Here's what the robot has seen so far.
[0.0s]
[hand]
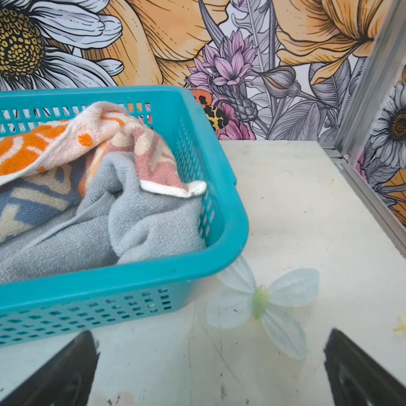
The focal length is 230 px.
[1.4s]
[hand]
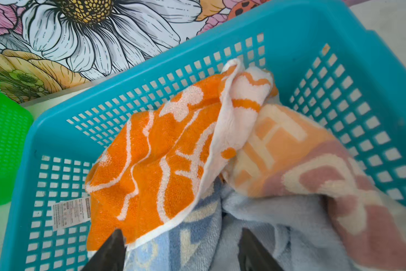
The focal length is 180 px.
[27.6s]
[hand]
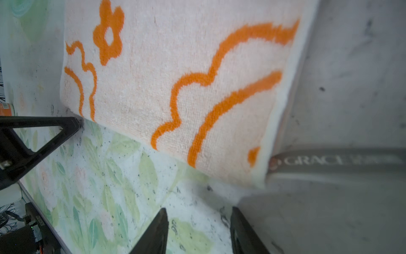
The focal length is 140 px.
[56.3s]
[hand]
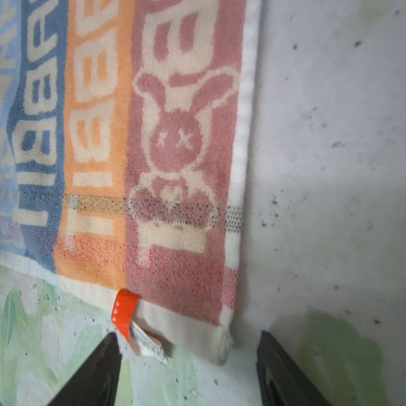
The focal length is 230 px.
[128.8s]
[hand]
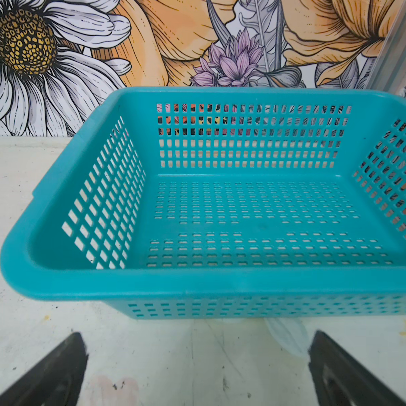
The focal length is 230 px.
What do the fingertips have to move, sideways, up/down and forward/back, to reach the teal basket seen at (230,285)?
Right: 15 mm, then up: 19 mm, then forward: 12 mm.
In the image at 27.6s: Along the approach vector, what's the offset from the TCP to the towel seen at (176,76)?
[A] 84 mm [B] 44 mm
B
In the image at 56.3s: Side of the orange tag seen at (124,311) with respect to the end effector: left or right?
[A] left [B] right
A
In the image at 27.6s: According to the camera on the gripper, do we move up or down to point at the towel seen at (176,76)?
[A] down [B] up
B
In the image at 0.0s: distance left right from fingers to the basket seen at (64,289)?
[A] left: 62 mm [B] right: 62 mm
A
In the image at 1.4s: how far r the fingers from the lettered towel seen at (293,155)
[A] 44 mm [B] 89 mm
B
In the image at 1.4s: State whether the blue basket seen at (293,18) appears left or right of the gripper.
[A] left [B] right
B
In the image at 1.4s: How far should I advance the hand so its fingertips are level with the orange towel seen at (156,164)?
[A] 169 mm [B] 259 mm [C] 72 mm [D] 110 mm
C
